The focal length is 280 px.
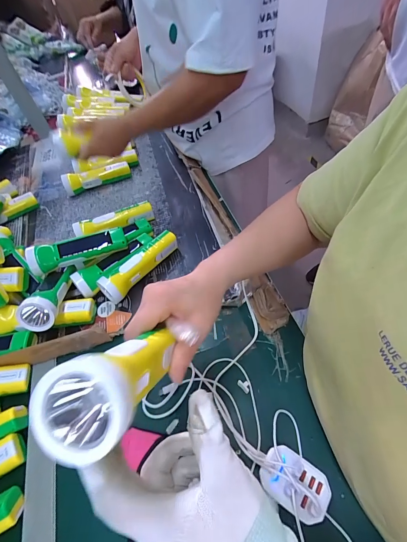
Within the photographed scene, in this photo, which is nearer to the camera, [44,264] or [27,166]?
[44,264]

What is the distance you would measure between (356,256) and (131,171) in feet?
2.084

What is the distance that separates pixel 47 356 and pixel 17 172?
0.643 meters

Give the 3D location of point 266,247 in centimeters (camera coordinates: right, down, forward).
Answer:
(8.5, -3.2, 38.0)

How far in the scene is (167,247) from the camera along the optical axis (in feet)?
1.772

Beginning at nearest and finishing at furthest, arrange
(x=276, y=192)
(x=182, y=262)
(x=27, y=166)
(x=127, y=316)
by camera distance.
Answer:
(x=127, y=316) → (x=182, y=262) → (x=27, y=166) → (x=276, y=192)

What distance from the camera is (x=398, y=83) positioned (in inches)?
25.04

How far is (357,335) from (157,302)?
0.613ft

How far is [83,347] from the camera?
464 mm

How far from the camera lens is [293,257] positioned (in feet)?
1.304

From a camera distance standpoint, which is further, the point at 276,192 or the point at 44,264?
the point at 276,192

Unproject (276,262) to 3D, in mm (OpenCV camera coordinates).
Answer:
(100, -12, 385)

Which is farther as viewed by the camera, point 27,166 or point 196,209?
point 27,166

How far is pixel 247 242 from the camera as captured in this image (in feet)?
1.240

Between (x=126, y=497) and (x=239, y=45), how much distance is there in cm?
62.1

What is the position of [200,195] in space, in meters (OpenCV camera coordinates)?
(-0.008, -0.175, 0.649)

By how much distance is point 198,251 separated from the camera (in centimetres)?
56.3

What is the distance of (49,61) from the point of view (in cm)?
143.8

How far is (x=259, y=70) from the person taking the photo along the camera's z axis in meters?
0.553

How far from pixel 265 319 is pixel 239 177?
408 mm

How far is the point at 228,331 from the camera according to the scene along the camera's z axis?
0.462 metres

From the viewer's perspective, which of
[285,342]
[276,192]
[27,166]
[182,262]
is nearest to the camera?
[285,342]

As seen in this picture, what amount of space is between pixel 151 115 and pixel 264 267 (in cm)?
36.9
